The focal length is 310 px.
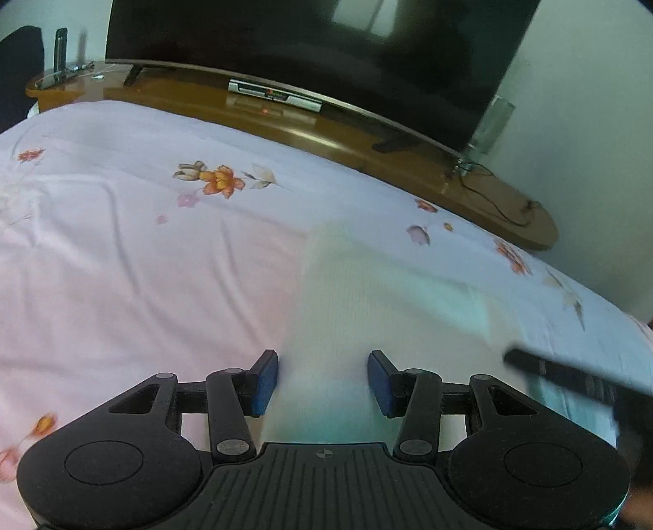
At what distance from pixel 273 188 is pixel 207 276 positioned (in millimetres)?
131

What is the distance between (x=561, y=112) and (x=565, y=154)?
0.17 meters

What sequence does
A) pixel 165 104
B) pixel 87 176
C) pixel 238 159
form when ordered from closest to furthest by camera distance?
pixel 87 176, pixel 238 159, pixel 165 104

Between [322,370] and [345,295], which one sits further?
[345,295]

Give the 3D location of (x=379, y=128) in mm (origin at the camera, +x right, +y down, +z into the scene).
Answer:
(143, -372, 781)

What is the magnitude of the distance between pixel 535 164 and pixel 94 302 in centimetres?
125.1

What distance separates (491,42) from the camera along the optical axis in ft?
1.74

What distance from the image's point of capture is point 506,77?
2.503 feet

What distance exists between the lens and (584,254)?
1.05 metres

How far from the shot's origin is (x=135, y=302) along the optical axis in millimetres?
161

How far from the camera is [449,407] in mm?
86

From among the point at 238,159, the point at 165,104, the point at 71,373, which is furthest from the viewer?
the point at 165,104

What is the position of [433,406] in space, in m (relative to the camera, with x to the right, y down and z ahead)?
(0.029, 0.038, 0.074)

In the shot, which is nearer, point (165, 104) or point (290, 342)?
point (290, 342)

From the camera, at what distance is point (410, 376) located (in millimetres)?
98

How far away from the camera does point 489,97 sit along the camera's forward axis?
62.8cm

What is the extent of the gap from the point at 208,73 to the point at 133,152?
630mm

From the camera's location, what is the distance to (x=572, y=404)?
0.21 m

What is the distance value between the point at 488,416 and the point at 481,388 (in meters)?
0.02

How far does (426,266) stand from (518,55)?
3.169 ft

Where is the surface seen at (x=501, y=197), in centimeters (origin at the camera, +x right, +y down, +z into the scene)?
(52.9, -21.1, 82.5)

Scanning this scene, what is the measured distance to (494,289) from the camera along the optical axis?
1.005ft

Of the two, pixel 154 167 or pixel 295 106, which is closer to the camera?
pixel 154 167
